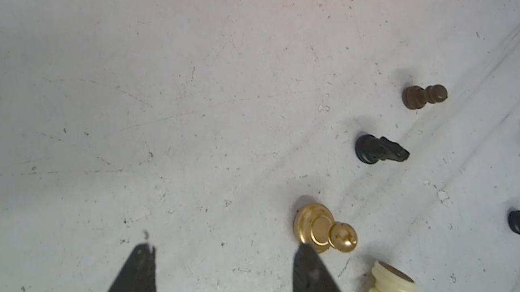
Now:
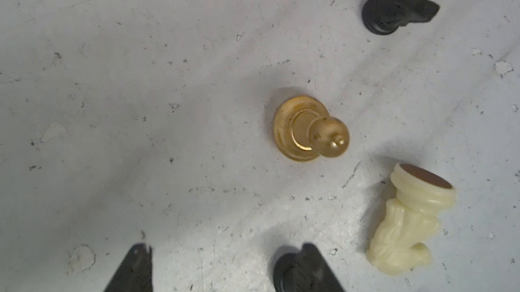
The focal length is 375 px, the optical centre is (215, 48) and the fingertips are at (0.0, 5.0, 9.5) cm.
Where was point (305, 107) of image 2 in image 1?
[320, 213]
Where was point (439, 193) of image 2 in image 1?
[407, 285]
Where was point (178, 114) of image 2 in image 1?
[229, 209]
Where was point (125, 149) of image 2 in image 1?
[191, 232]
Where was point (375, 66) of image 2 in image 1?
[362, 186]
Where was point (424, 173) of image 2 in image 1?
[394, 269]
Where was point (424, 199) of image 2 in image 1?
[396, 289]
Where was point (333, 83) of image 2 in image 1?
[335, 196]
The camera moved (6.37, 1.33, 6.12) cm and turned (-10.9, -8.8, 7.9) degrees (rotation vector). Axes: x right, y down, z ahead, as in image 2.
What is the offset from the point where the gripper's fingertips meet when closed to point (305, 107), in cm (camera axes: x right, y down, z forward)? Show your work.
In image 1: (320, 213)
Lens distortion: small
Without the rotation = (320, 213) rotated by (10.9, 8.8, -7.9) degrees = (394, 121)
Parallax in x = 394 - 305 = 89 px
Pixels from centre = 394 - 215 = 179 px
Depth = (focal length × move right - pixels from centre × move ahead) / parallax = (375 × 6.37 - 179 × 6.12) / 89 = (2388.75 - 1095.48) / 89 = 1293.27 / 89 = 14.5 cm
Right of the camera ≈ 3.5 cm
Down from the camera ≈ 2.1 cm
From the fingertips = (right, down, depth) - fingertips = (3.5, 2.1, 14.5) - (0.0, 5.0, 9.5) = (3.5, -2.9, 5.0) cm
Between the fingers? no
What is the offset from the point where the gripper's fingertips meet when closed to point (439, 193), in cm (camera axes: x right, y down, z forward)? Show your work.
In image 1: (407, 285)
Lens distortion: small
Without the rotation = (407, 285) rotated by (10.9, 8.8, -7.9) degrees = (491, 181)
Parallax in x = 491 - 439 = 52 px
Pixels from centre = 491 - 215 = 276 px
Depth = (focal length × move right - pixels from centre × move ahead) / parallax = (375 × 6.37 - 276 × 6.12) / 52 = (2388.75 - 1689.12) / 52 = 699.63 / 52 = 13.5 cm
Right of the camera ≈ 8.1 cm
Down from the camera ≈ 4.9 cm
From the fingertips = (right, down, depth) - fingertips = (8.1, 4.9, 13.5) - (0.0, 5.0, 9.5) = (8.1, -0.1, 4.0) cm
Between the fingers? no
